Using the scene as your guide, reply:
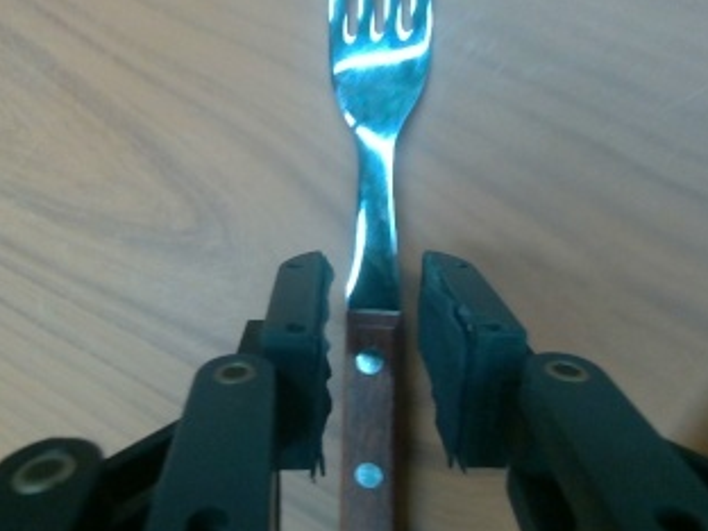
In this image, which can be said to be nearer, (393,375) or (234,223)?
(393,375)

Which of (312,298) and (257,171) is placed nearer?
(312,298)

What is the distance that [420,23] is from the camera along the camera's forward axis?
0.114m

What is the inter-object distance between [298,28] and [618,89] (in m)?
0.075

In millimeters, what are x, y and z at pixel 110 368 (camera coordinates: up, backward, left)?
(-29, -137, 69)

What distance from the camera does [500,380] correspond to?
7.4 cm

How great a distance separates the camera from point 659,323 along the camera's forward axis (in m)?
0.110

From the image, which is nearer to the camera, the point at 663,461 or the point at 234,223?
the point at 663,461

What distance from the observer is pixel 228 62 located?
12.6 cm

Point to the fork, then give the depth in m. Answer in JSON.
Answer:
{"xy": [375, 218], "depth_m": 0.116}

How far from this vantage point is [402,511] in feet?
0.389

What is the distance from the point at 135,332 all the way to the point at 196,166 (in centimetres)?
4.9

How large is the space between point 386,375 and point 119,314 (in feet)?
0.270

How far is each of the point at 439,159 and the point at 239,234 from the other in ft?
0.176

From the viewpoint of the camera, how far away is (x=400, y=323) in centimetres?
9.8

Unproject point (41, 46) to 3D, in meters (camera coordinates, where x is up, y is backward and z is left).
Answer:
(0.063, -0.135, 0.089)

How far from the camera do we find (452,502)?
12.1cm

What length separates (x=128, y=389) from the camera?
136mm
